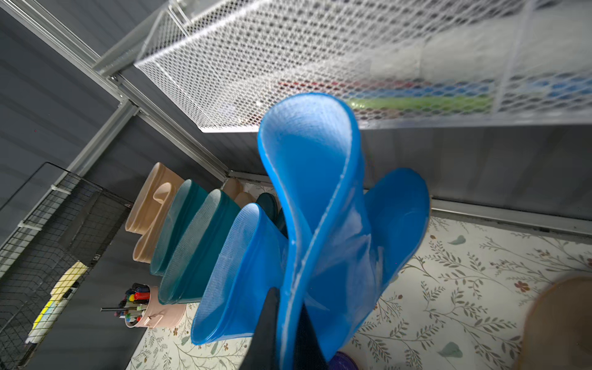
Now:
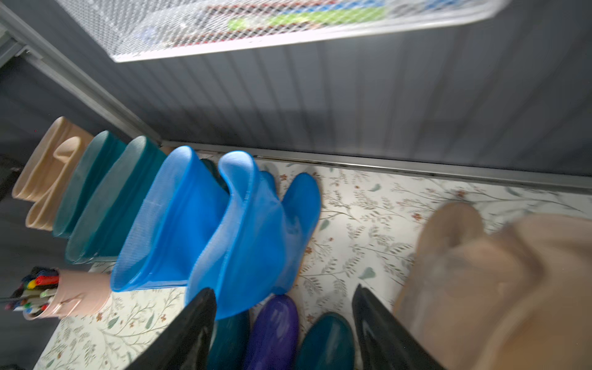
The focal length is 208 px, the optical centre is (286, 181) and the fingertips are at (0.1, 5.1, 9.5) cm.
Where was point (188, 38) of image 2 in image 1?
[263, 116]
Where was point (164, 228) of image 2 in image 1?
[236, 283]
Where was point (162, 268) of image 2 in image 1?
[234, 322]
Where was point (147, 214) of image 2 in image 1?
[221, 268]
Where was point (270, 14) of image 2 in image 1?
[345, 95]
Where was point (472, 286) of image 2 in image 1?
out of view
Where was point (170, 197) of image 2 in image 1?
[241, 252]
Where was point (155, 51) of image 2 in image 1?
[234, 124]
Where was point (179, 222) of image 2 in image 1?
[249, 276]
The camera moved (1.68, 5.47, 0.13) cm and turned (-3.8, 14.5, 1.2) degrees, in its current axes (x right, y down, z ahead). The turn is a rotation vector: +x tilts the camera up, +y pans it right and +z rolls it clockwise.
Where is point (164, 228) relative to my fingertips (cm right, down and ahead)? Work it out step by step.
Match in image 1: (236, 283)
Lens distortion: small
Corrected for the turn = (236, 283) rotated by (3.8, -14.5, -1.2) degrees = (180, 277)
Shift in y = 277 − 228 = 49 px
Pixels from centre = 277 − 181 = 96 px
Depth = (focal length × move down − pixels from centre × move ahead) ÷ shift = (208 × 5.47 − 96 × 0.13) ÷ 49 = (1137.76 − 12.48) ÷ 49 = 1125.28 ÷ 49 = 23.0 cm
Right of the camera ≈ -13.5 cm
Down from the camera ≈ 4.9 cm
Offset = (right, down, depth) − fingertips = (-13.5, 4.9, 23.0) − (0.1, 5.1, 9.5) = (-13.6, -0.2, 13.5) cm
Is that point where the fingertips would close? no
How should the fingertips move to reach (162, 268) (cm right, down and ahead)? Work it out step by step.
Match in image 1: (234, 322)
Lens distortion: small
Corrected for the turn = (234, 322) rotated by (3.8, -14.5, -1.2) degrees = (180, 317)
Shift in y = 317 − 268 = 49 px
Pixels from centre = 317 − 181 = 136 px
Depth = (focal length × move down − pixels from centre × move ahead) ÷ shift = (208 × 5.47 − 136 × 0.13) ÷ 49 = (1137.76 − 17.68) ÷ 49 = 1120.08 ÷ 49 = 22.9 cm
Right of the camera ≈ -13.7 cm
Down from the camera ≈ 8.9 cm
Offset = (right, down, depth) − fingertips = (-13.7, 8.9, 22.9) − (0.1, 5.1, 9.5) = (-13.8, 3.8, 13.4) cm
Is that point where the fingertips would close? no
